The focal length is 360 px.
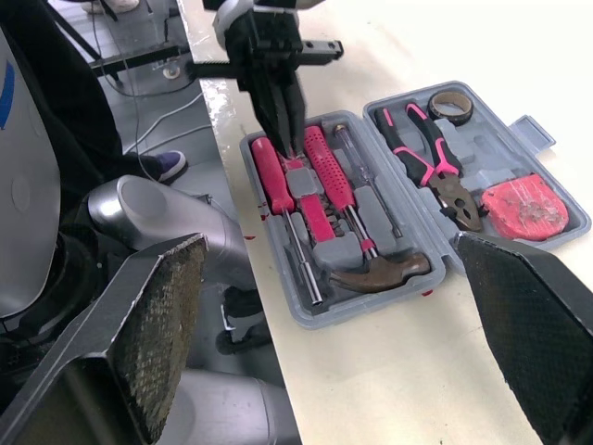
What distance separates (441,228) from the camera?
28.6cm

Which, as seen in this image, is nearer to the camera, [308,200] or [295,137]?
[295,137]

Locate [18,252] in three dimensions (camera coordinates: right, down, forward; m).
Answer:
(-0.171, 0.018, 0.222)

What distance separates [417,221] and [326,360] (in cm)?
12.9

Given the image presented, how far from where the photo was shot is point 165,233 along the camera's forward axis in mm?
426

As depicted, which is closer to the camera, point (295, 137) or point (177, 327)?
point (177, 327)

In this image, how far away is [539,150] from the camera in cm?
32.2

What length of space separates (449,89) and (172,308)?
38.6 centimetres

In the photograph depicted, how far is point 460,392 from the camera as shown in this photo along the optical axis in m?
0.236

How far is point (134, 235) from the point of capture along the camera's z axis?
402 millimetres

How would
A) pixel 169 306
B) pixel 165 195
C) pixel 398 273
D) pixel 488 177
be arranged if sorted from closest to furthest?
pixel 169 306, pixel 398 273, pixel 488 177, pixel 165 195

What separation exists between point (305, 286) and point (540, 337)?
0.207m

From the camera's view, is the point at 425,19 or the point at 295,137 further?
the point at 425,19

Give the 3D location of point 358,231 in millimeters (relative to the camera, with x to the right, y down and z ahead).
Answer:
(49, 6, 291)

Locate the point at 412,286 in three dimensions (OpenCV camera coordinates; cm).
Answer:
(8.4, 4.6, 26.0)

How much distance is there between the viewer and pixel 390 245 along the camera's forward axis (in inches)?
11.13

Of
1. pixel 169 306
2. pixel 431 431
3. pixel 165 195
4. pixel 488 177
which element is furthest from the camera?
pixel 165 195

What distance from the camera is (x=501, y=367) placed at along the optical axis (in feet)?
0.264

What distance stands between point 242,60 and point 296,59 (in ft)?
0.130

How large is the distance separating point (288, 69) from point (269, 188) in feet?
0.324

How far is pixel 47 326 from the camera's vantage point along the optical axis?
281 millimetres

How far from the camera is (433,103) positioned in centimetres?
36.5

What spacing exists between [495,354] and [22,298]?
0.897 feet
